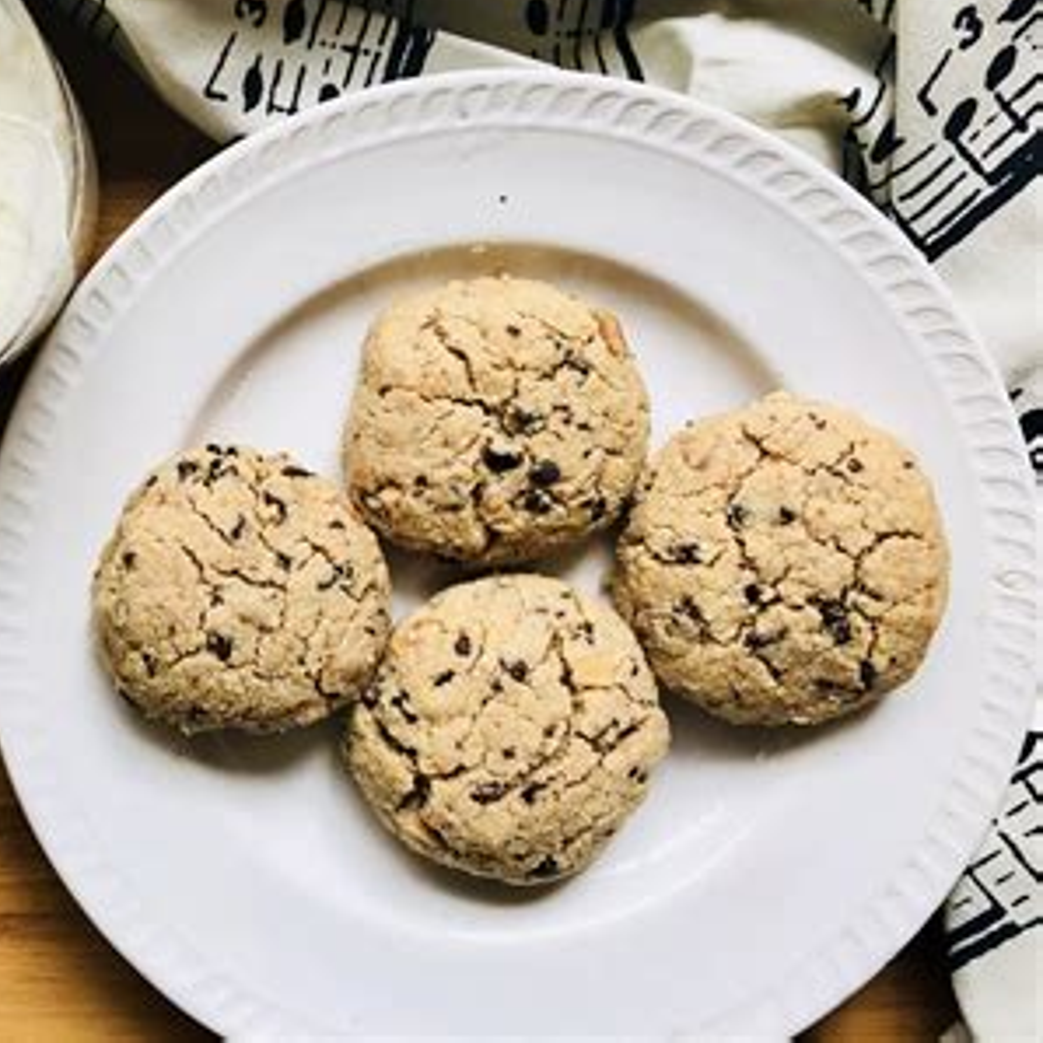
The point at (309, 274) and the almond flour cookie near (782, 561): distance, in cm? -> 10
Tell me how far into the scene the point at (509, 610) sits, measured from the camera. Use cm. -> 64
Tell me the distance between the camera and the point at (309, 274). Use cm. -> 66
please estimate depth for the almond flour cookie near (782, 561)
Use cm. -> 64
Give me the depth of the point at (659, 138). Use cm. -> 66
